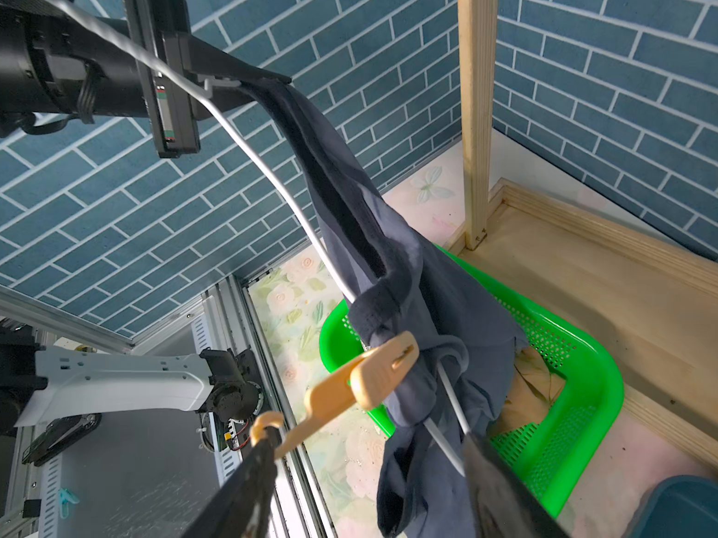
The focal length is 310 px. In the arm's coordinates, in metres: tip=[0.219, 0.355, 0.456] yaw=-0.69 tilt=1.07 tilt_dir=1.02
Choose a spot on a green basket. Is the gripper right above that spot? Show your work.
Green basket: at (548, 450)
Where the gripper would land: (437, 485)
Gap right in the image ≈ 0.153 m
Gap up in the image ≈ 0.037 m
Image right, in the arm's axes = (cos(yaw), sin(yaw)) = (cos(-0.69), sin(-0.69)) = (0.771, -0.637)
Image up, in the arm's axes = (-sin(yaw), cos(yaw)) = (0.637, 0.771)
Move = gap right * image right + gap up * image up = 0.153 * (0.771, -0.637) + 0.037 * (0.637, 0.771) = (0.142, -0.069) m
Goal = tip + move = (0.219, 0.355) + (0.142, -0.069) = (0.361, 0.286) m
Distance to move = sqrt(0.142^2 + (-0.069)^2) = 0.158 m
Lined up (within 0.02 m)? 0.158 >= 0.02, so no
